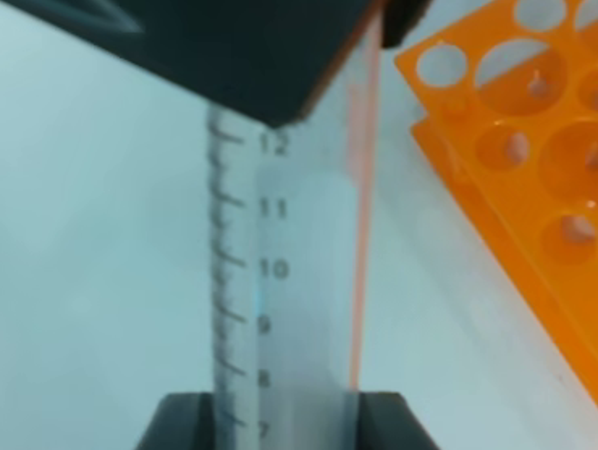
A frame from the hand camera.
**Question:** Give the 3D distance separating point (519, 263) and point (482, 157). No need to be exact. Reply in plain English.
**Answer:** Measured in 3D, the distance from point (519, 263) to point (482, 157) is 4 centimetres.

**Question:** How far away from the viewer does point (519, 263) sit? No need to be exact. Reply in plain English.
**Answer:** The depth of point (519, 263) is 34 centimetres.

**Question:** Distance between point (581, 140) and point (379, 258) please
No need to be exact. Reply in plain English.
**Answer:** Point (581, 140) and point (379, 258) are 8 centimetres apart.

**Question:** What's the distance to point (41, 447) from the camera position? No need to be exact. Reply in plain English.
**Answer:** Point (41, 447) appears at a camera distance of 36 centimetres.

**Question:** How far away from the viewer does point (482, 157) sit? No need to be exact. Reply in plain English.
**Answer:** In this image, the depth of point (482, 157) is roughly 32 centimetres.

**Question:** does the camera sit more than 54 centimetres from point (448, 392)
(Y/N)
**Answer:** N.

